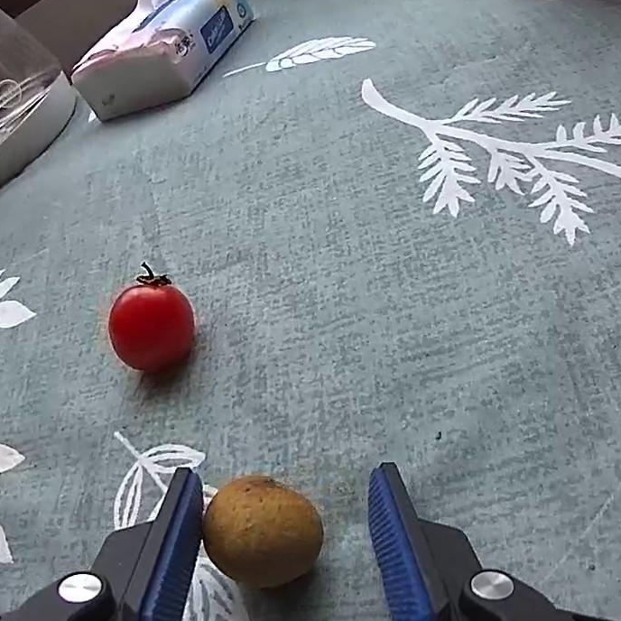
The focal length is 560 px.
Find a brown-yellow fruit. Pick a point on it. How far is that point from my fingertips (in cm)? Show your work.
Where the fingertips would meet: at (290, 493), depth ≈ 12.9 cm
Brown-yellow fruit: at (263, 530), depth ≈ 11.0 cm
Ahead = object depth − fingertip depth = 11.0 − 12.9 = -1.9 cm
Right of the fingertips ≈ -0.6 cm
Down from the fingertips ≈ 0.3 cm
Distance = √(ahead² + right² + down²) = √((-1.9)² + (-0.6)² + 0.3²) = 2.0 cm
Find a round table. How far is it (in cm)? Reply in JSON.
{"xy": [560, 376], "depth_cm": 12.3}
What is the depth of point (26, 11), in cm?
54.7
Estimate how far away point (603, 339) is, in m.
0.124
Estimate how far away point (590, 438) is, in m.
0.111
